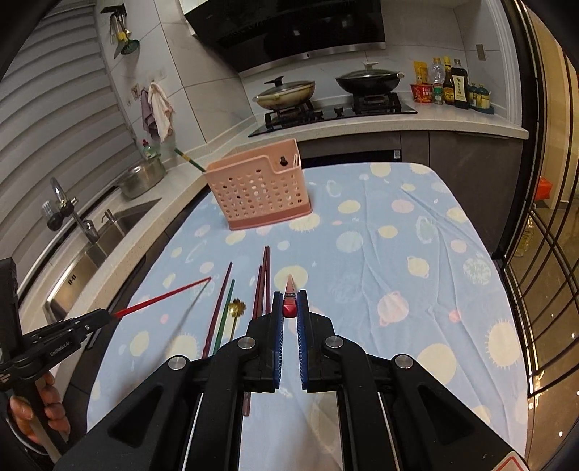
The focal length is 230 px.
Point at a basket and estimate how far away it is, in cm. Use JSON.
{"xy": [258, 187], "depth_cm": 40.9}
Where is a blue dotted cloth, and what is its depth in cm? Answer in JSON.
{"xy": [389, 257], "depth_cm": 31.4}
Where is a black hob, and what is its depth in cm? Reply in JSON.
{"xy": [375, 105], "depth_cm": 83.3}
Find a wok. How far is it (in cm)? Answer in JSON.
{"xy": [364, 82], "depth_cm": 74.1}
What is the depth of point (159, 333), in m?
0.313
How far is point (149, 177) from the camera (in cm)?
83.0
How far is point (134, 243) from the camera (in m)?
0.467
